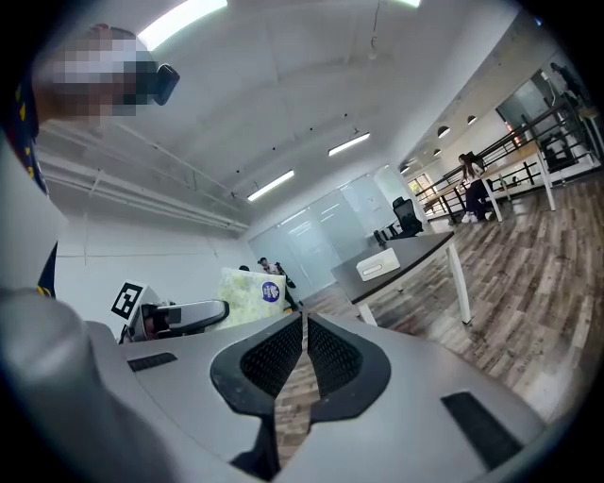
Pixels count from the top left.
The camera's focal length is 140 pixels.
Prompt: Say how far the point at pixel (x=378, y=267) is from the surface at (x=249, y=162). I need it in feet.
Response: 12.1 feet.

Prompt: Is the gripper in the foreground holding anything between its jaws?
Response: No, nothing can be seen held between its jaws.

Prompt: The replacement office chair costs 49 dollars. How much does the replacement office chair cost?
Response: The replacement office chair costs 49 dollars.

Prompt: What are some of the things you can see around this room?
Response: tables, an office chair, people, ceiling lights, a gripper

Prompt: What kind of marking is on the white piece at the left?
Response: a black and white square marker

